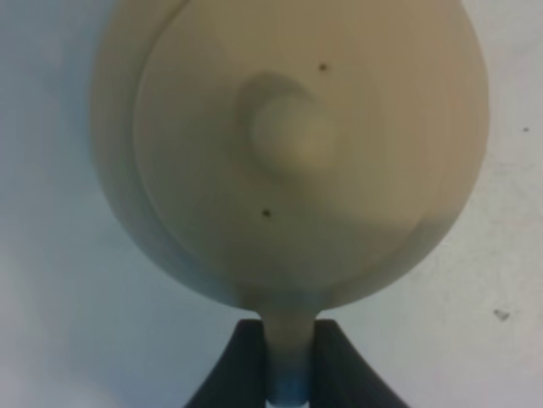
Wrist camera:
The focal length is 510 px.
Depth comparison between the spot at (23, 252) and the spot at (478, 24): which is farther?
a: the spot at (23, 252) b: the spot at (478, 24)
a
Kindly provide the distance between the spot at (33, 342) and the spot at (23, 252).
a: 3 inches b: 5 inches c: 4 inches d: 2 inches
d
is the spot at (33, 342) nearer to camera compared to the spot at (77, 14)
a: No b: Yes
a
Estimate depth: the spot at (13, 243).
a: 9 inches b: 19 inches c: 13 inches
a
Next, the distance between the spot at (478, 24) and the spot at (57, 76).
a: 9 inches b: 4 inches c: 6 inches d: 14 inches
c
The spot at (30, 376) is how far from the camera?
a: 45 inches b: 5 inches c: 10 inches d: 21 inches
c
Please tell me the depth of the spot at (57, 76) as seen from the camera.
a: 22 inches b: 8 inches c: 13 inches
b
